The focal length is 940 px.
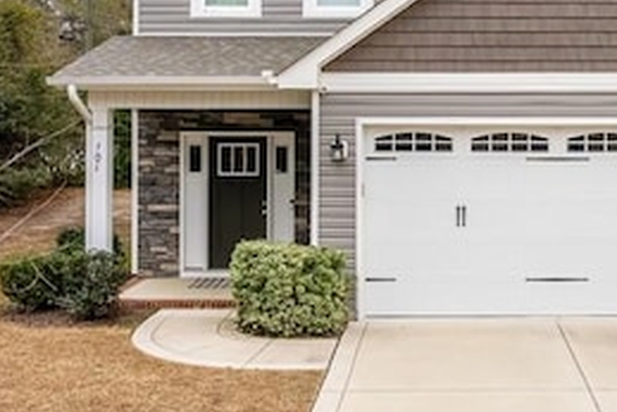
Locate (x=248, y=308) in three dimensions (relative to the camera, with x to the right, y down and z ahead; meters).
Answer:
(-0.61, 1.09, 10.58)

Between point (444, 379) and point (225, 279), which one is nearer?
point (444, 379)

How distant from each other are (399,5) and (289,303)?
3518 mm

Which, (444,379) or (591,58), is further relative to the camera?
(591,58)

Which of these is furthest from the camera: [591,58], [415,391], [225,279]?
[225,279]

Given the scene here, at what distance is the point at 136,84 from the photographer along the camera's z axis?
1174cm

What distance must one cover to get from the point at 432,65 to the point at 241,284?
3.24 m

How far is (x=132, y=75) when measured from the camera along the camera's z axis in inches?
462

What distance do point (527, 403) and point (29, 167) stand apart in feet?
61.5

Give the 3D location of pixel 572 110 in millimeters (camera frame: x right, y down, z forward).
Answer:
(3029, -1086, 10434)

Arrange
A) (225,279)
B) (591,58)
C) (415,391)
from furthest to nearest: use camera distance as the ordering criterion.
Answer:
(225,279)
(591,58)
(415,391)

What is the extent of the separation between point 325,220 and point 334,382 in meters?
2.67

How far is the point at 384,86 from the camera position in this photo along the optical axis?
10750 mm

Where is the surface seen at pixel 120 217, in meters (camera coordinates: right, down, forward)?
(-3.91, 0.20, 21.07)

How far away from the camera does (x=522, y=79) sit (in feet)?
34.4

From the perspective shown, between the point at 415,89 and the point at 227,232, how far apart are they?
13.2 feet

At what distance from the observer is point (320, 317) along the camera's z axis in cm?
1043

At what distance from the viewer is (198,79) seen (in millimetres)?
11445

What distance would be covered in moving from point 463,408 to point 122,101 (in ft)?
20.7

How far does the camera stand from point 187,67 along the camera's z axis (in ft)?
39.1

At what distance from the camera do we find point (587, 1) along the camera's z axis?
1025 cm

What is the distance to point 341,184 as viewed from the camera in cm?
1095
